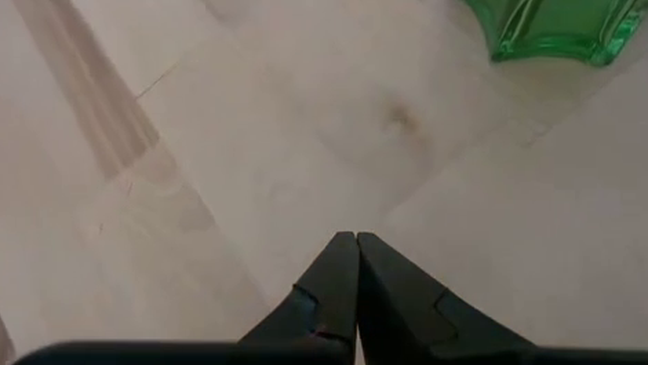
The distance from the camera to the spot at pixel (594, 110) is 5.4 inches.
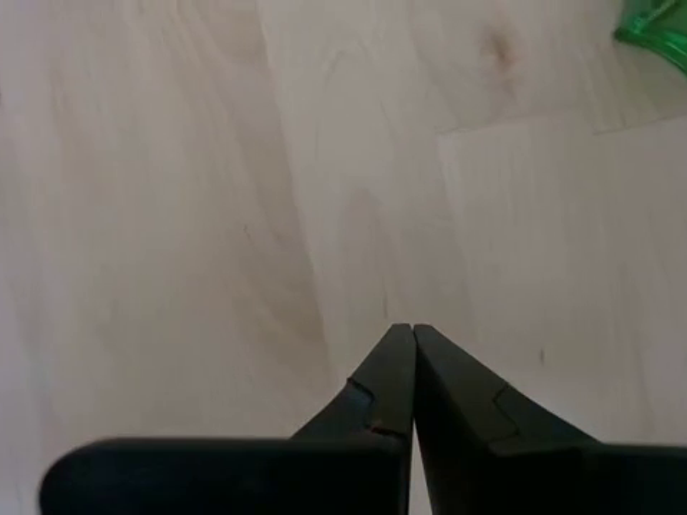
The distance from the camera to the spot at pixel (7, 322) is 6.8 inches.
